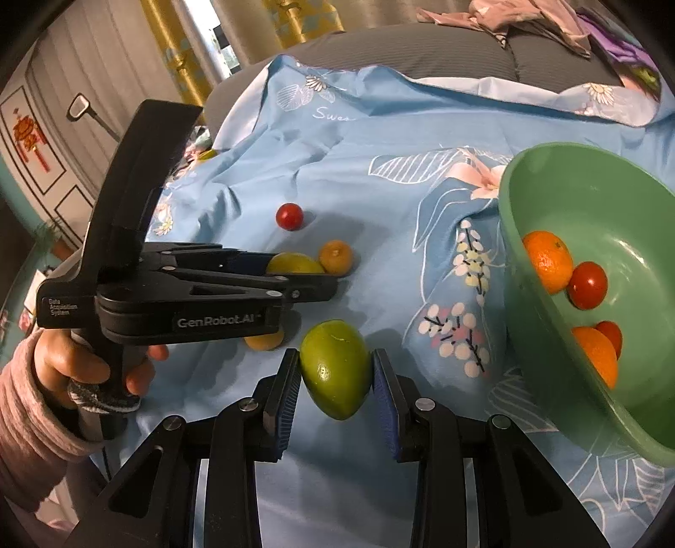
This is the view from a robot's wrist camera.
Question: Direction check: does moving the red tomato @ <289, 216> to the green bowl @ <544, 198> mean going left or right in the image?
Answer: right

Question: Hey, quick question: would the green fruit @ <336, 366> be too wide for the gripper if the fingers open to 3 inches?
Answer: No

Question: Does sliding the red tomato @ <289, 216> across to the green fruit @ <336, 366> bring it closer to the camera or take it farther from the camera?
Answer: closer

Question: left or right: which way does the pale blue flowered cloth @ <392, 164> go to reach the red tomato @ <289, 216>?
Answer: left

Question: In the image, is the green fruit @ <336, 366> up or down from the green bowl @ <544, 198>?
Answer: down

